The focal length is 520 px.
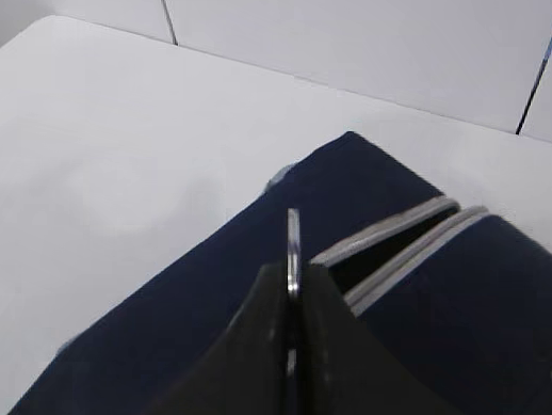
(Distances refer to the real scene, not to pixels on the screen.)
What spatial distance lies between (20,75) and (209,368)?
626mm

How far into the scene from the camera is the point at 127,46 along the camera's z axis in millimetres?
625

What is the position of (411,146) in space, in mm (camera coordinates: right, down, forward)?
(130, -58, 494)

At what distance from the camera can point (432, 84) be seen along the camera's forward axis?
1.571ft

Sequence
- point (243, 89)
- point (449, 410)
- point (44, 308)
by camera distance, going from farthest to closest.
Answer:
1. point (243, 89)
2. point (44, 308)
3. point (449, 410)

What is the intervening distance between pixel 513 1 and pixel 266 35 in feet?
0.779

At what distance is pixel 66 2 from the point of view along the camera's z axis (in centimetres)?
63.7

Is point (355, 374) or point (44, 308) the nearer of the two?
point (355, 374)

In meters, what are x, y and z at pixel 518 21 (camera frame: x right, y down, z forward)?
(0.184, -0.140, 0.387)

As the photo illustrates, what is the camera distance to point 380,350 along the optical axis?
0.083 metres

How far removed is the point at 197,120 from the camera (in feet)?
1.774

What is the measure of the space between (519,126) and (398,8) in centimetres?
16.2

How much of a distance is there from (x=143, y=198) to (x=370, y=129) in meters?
0.227

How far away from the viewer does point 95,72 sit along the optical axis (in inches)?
23.66

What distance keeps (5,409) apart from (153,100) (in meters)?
0.318

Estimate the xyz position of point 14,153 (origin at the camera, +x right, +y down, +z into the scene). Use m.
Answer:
(-0.261, -0.055, 0.537)

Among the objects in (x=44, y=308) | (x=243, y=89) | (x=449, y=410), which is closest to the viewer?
(x=449, y=410)

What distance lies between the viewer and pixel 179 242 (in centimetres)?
45.6

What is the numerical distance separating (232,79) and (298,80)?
73mm

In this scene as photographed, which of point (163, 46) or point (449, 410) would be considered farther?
point (163, 46)

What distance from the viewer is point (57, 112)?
566mm

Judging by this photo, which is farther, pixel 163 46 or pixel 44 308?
pixel 163 46

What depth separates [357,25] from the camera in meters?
0.461
